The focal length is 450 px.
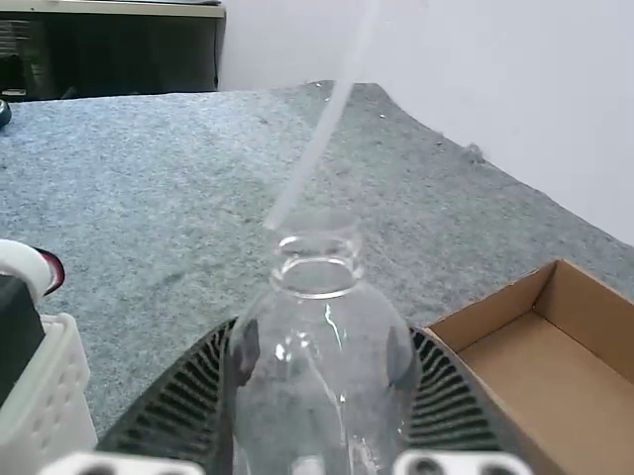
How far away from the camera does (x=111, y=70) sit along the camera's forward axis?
1.303m

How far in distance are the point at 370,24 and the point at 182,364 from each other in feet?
2.488

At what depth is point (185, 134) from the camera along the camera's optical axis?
553 mm

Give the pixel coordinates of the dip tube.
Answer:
(319, 134)

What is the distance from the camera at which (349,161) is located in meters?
0.551

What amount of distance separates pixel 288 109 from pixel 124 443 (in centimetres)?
63.6

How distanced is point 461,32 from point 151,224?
474mm

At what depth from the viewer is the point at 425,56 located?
2.180 feet

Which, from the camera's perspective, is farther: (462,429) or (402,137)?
(402,137)

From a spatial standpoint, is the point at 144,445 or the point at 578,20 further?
the point at 578,20

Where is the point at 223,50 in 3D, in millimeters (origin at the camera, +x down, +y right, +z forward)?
(-555, -304, 1326)

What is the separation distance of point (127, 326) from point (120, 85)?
1.256m

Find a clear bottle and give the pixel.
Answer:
[317,367]

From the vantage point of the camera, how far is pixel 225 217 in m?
0.414

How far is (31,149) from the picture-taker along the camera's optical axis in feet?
1.553

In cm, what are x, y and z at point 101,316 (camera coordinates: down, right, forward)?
(5.2, -15.1, 30.1)

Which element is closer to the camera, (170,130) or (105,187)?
(105,187)

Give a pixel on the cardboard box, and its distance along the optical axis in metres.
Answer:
[555,357], 0.324 metres

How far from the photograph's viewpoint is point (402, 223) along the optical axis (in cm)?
44.9

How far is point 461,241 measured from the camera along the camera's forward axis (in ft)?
1.435
